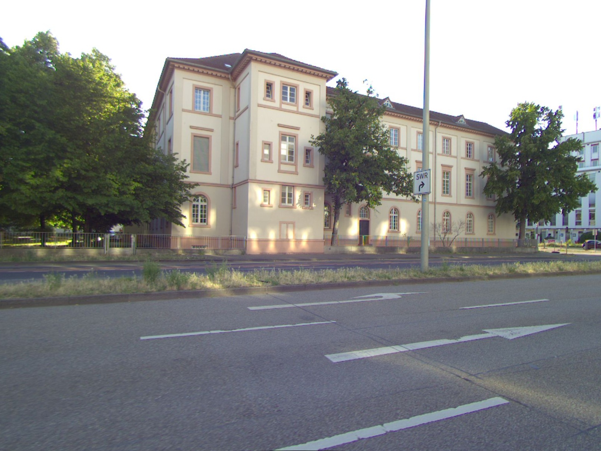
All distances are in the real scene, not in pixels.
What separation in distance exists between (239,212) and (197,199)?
3.68 m

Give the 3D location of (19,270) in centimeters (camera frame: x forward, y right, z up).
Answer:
(1255, -950, -146)

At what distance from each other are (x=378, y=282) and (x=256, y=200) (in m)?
15.8

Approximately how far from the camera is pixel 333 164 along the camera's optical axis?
2540 centimetres

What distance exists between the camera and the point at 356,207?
111ft

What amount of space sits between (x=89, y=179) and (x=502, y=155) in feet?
128

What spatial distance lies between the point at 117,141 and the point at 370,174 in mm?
16432

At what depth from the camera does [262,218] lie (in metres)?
25.1

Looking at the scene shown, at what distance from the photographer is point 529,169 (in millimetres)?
37685

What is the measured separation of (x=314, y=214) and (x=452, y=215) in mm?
19729

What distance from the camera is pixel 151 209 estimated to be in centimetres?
2258

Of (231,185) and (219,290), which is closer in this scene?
(219,290)

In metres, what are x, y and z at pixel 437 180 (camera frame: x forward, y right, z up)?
(38.56, 14.32, 4.48)

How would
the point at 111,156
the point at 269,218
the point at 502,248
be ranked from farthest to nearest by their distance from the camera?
the point at 502,248 > the point at 269,218 > the point at 111,156

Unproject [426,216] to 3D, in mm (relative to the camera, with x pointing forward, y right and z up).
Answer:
(37608, 12835, 850)

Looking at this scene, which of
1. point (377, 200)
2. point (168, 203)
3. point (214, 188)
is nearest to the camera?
point (168, 203)

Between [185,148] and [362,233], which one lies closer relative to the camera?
[185,148]

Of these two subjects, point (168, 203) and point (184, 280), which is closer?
point (184, 280)

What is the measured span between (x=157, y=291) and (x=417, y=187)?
858cm

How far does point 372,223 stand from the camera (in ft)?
113

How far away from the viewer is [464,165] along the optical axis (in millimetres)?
40383

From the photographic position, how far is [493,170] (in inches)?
1518

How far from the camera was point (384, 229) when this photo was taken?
3511 cm
